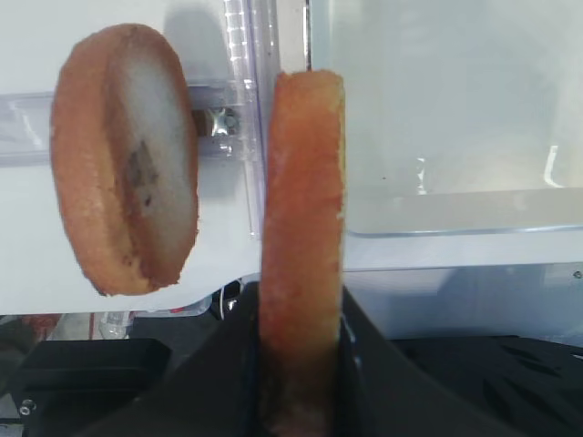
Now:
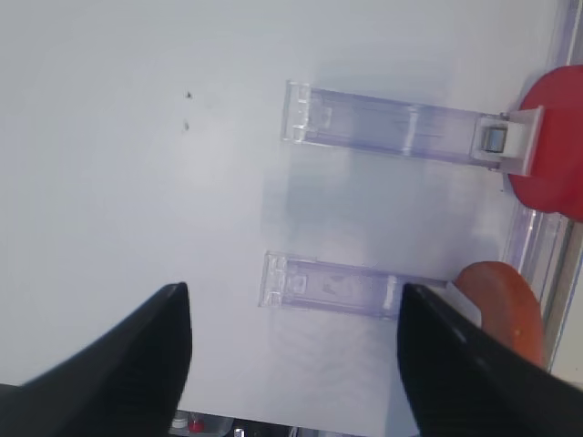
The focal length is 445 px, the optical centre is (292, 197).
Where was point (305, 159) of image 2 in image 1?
out of view
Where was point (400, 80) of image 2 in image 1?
out of view
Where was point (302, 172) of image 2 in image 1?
out of view
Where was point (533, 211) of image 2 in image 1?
out of view
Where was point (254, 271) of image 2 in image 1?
out of view
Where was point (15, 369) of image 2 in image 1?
out of view
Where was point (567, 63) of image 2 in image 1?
out of view
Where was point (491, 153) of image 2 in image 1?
out of view
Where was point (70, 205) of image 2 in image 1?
out of view
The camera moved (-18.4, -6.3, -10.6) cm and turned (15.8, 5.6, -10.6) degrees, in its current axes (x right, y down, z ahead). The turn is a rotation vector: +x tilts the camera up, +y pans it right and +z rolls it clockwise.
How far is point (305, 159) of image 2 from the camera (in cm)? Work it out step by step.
Match in image 1: out of view, so can't triangulate
Depth by eye ≈ 29.8 cm
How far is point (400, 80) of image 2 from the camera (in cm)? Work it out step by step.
Match in image 1: out of view, so can't triangulate
Depth by eye ≈ 28.9 cm
